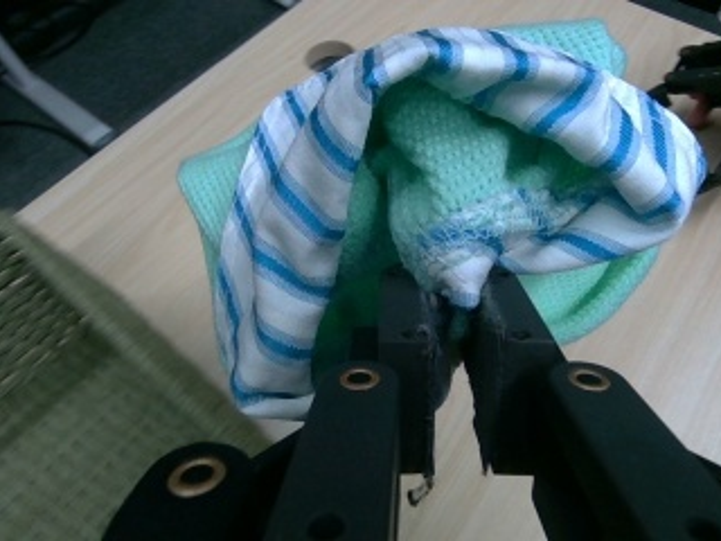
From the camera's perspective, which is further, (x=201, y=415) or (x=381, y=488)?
(x=201, y=415)

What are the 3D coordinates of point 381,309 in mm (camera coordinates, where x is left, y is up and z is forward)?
(-4, -7, 89)

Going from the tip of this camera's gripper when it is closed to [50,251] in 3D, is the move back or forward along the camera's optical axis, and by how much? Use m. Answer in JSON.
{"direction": "forward", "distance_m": 0.155}

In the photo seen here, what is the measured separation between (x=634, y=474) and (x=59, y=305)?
0.36 m

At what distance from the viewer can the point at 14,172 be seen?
54.24 inches

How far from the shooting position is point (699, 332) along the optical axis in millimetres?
317

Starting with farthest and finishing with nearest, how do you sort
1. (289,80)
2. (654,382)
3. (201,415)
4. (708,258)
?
(289,80) → (708,258) → (654,382) → (201,415)

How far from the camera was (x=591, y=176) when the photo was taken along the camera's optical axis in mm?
89

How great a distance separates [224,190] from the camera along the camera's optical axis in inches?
4.75

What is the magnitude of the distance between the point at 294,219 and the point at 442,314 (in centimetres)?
3.4

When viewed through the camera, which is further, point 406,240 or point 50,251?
point 50,251

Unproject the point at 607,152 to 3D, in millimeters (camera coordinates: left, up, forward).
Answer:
(-42, 20, 79)

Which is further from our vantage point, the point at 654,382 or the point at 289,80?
the point at 289,80

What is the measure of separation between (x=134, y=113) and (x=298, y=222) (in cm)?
156.0

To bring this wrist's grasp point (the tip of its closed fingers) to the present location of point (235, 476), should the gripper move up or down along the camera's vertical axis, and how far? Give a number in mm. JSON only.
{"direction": "down", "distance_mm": 17}

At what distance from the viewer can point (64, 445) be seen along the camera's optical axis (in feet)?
1.05

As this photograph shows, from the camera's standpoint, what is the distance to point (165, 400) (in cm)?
32.7

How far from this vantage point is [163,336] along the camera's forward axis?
0.35m

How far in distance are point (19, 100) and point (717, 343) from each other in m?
1.80

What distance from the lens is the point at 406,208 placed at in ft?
0.30

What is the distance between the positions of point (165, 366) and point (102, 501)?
130mm

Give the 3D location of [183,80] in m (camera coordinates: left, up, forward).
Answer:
(0.521, 0.566, 1.496)

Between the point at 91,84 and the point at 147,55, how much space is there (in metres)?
0.19

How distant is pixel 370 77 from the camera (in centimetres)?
7.5

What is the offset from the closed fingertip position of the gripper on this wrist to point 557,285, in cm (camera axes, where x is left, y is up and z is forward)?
(-2.9, 0.4, 0.3)

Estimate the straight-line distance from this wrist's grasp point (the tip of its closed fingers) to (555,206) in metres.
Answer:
0.03

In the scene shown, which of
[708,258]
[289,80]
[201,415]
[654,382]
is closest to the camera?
[201,415]
